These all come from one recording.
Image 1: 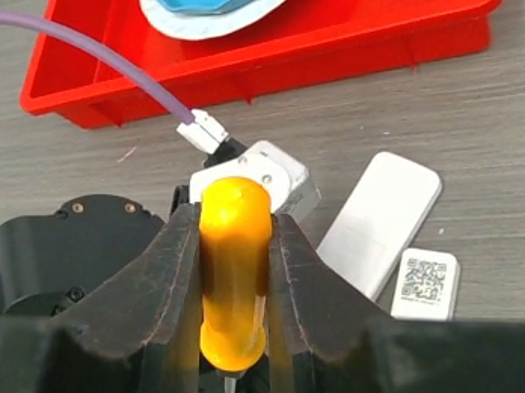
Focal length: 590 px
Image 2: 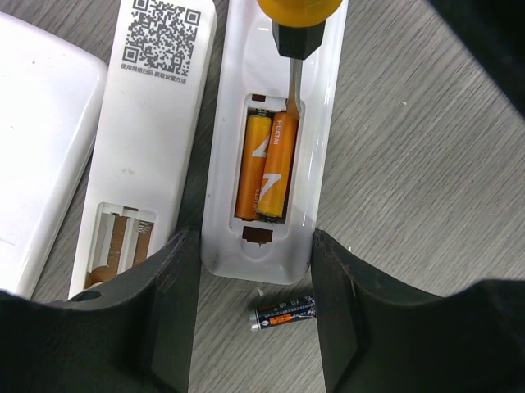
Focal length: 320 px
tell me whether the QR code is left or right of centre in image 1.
Right
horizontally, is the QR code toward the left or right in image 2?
Left
